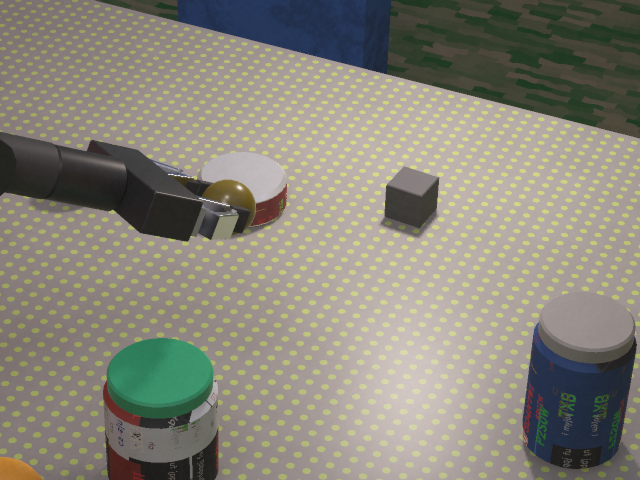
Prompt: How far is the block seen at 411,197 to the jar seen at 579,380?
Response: around 1.2 feet

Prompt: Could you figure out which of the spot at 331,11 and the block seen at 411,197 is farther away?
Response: the spot at 331,11

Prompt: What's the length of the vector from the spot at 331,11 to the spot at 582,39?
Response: around 2.2 feet

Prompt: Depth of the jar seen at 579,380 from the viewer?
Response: around 4.5 feet

